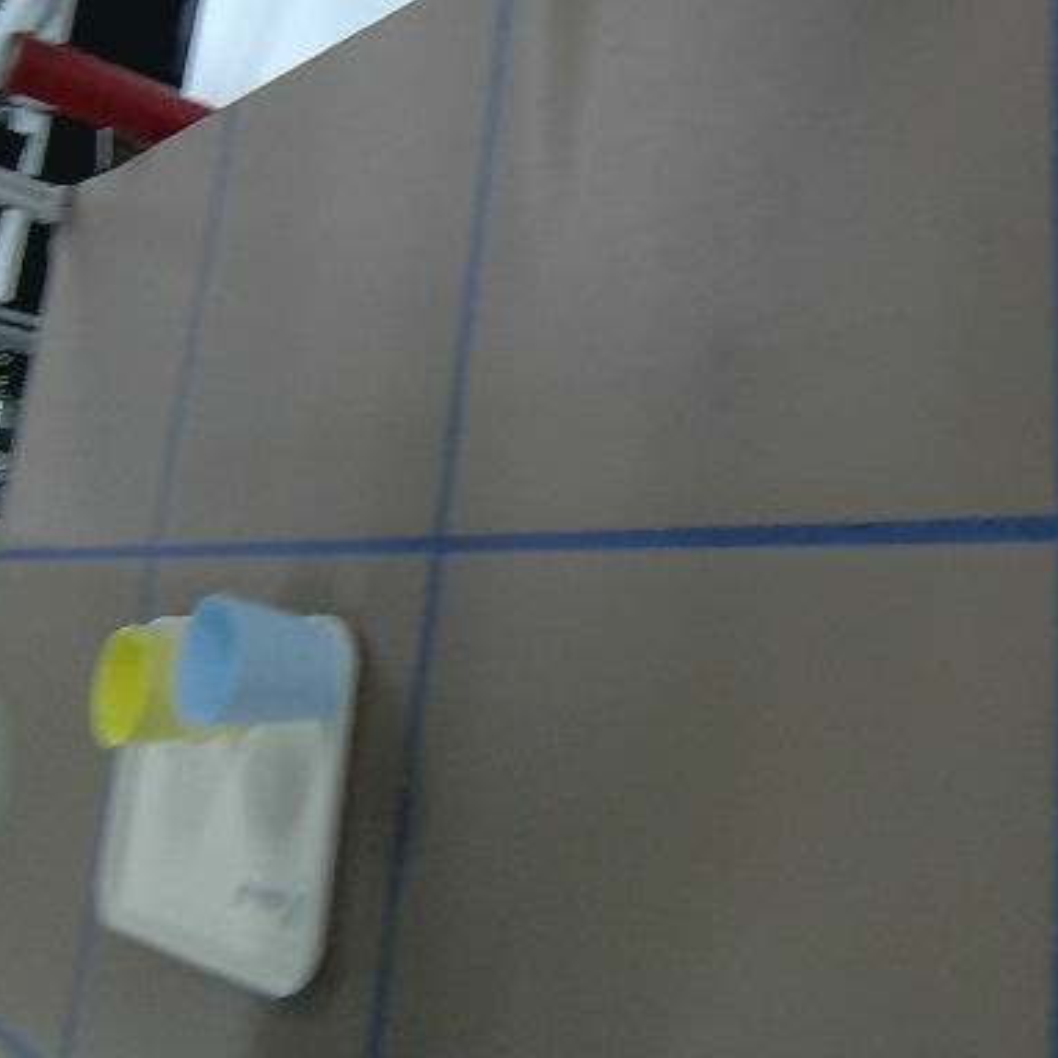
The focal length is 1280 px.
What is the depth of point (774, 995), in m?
0.508
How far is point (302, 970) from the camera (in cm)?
73.5
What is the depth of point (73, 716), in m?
1.073
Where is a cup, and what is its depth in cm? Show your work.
Pixel: (255, 664)
Edges: (180, 660), (349, 660)
Size in pixels = 349 - 180 = 169 px
Real size: about 10.3 cm
Depth = focal length * real size / size in pixels = 1280 * 10.3 / 169 = 78.0 cm
